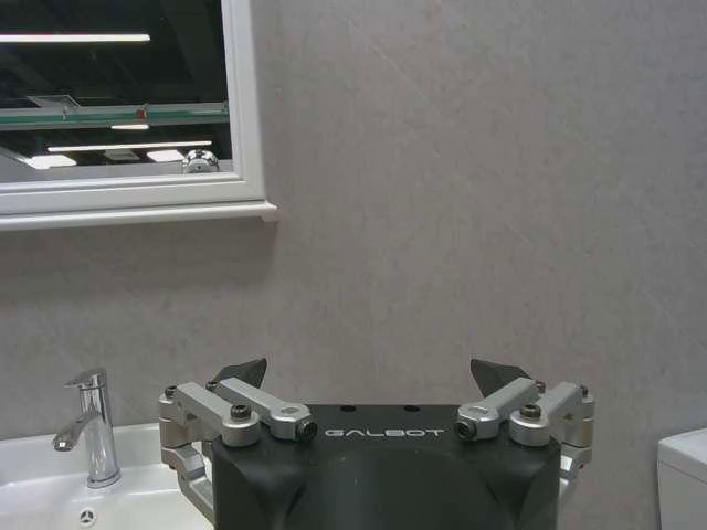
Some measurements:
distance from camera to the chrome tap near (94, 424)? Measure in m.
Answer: About 0.700 metres.
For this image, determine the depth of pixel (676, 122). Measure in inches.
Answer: About 36.5 inches.
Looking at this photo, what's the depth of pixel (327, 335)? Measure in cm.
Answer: About 83.8 centimetres.
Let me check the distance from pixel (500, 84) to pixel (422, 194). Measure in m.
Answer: About 0.286 metres.
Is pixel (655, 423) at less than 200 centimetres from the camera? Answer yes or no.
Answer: Yes.
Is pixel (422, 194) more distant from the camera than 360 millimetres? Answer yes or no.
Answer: Yes.
